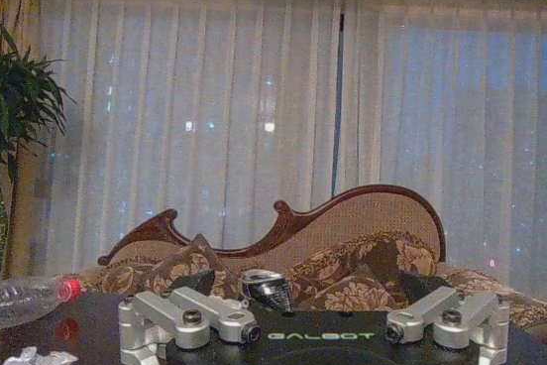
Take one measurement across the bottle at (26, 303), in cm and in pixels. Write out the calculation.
Real size ≈ 6.2 cm
Edges: (20, 277), (31, 320)
Size in pixels = sqrt((31 - 20)^2 + (320 - 277)^2) = 44 px
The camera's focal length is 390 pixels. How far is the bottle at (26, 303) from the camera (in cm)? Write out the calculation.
Depth = focal length * real size / size in pixels = 390 * 6.2 / 44 = 55.0 cm
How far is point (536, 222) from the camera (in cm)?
249.7
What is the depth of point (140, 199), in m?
2.616
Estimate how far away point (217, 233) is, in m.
2.601
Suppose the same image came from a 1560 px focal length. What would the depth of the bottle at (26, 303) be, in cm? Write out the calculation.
Depth = focal length * real size / size in pixels = 1560 * 6.2 / 44 = 219.8 cm
